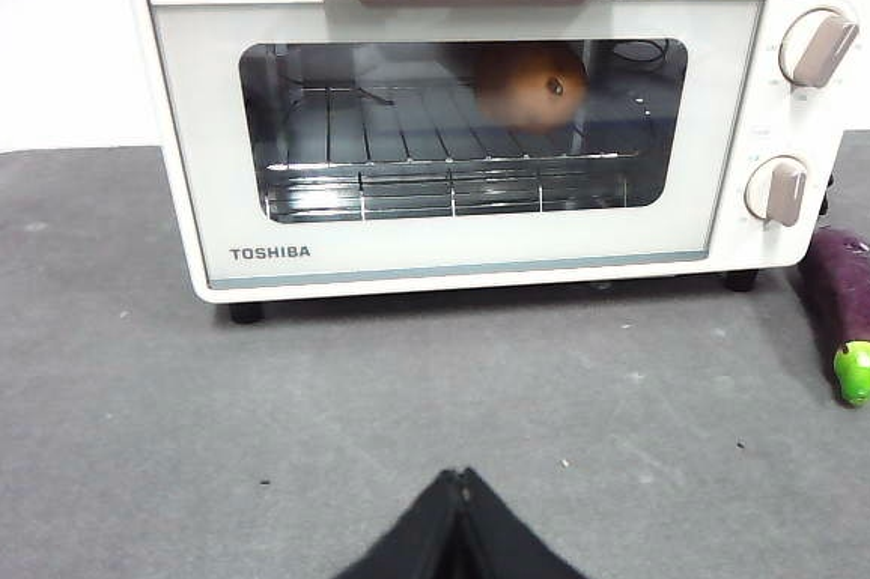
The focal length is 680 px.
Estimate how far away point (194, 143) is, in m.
0.33
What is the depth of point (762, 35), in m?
0.34
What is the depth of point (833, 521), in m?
0.28
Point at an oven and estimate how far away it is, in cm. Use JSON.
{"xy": [443, 182], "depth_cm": 36.4}
